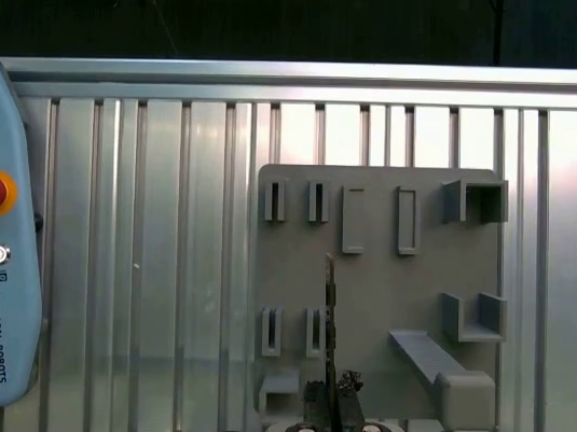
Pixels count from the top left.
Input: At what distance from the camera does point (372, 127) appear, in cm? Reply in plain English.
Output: The camera is separated from point (372, 127) by 37.7 centimeters.
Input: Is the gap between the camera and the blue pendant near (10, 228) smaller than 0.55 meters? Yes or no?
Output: Yes.
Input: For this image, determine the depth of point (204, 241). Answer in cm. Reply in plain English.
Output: In camera coordinates, point (204, 241) has a depth of 37.7 centimeters.
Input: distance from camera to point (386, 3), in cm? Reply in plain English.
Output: The distance from the camera to point (386, 3) is 119.9 centimeters.
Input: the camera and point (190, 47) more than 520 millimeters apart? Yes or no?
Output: Yes.
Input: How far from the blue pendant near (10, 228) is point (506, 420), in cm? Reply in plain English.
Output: In the real scene, point (506, 420) and the blue pendant near (10, 228) are separated by 44.7 centimeters, point to point.
